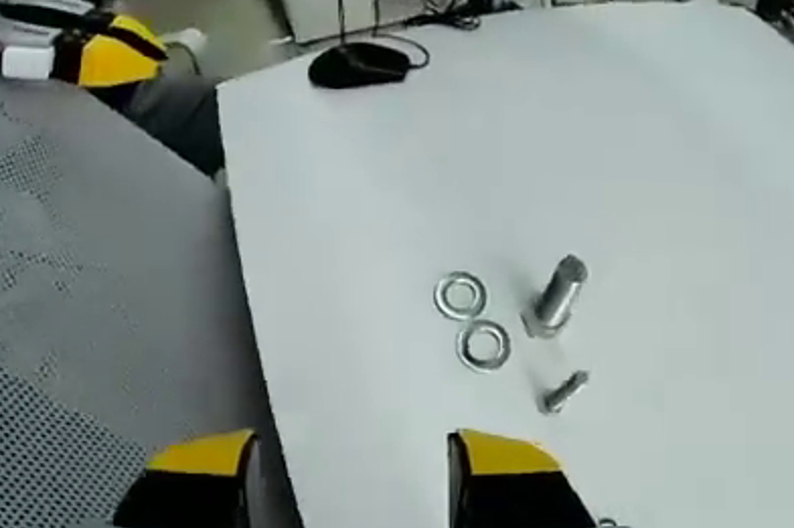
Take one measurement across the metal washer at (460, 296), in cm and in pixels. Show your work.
Physical size: about 3.7 cm
Edge pixels: (434, 296), (485, 296)
Apparent size = 485 - 434 = 51 px
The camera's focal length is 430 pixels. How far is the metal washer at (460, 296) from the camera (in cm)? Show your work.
Distance from the camera = focal length * physical size / apparent size = 430 * 3.7 / 51 = 31.2 cm
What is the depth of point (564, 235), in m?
0.30
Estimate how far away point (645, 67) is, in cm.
42.3
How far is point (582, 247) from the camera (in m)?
0.29
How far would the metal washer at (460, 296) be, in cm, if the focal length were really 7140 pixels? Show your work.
Distance from the camera = focal length * physical size / apparent size = 7140 * 3.7 / 51 = 518.0 cm
